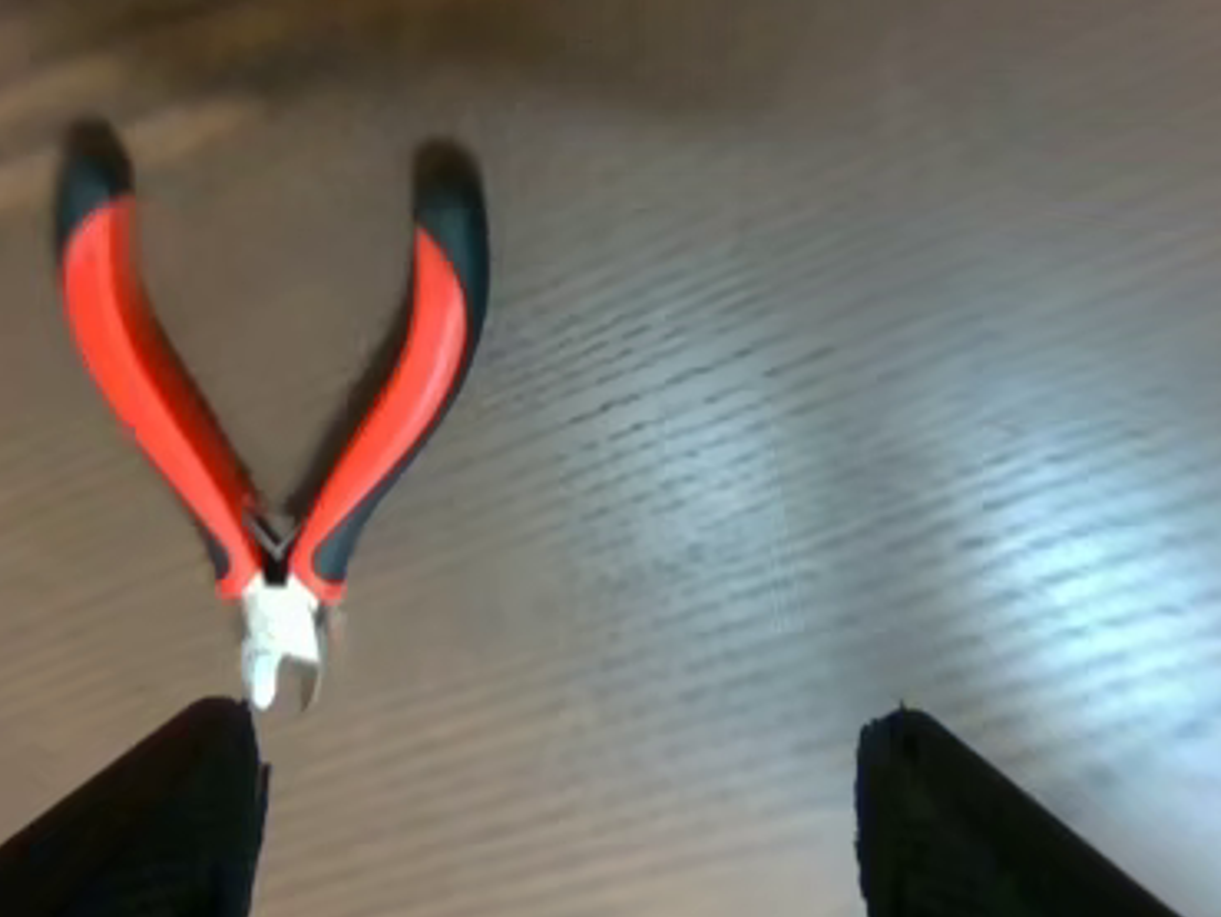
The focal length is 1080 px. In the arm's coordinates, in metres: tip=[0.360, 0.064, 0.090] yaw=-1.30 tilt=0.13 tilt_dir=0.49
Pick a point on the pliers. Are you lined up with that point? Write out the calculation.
Pliers: at (276, 567)
Going straight down, the gripper lands at: (580, 386)
Offset right in the image ≈ -0.056 m
Offset up in the image ≈ -0.035 m
Image right, in the arm's axes = (cos(yaw), sin(yaw)) = (cos(-1.30), sin(-1.30)) = (0.267, -0.964)
Image up, in the arm's axes = (-sin(yaw), cos(yaw)) = (0.964, 0.267)
Move = offset right × image right + offset up × image up = -0.056 × (0.267, -0.964) + (-0.035) × (0.964, 0.267) = (-0.049, 0.045) m
Target = tip + move = (0.360, 0.064) + (-0.049, 0.045) = (0.311, 0.109) m
Length of the move = √((-0.049)² + 0.045²) = 0.067 m
Lined up (within 0.02 m)? 0.067 ≥ 0.02, so no
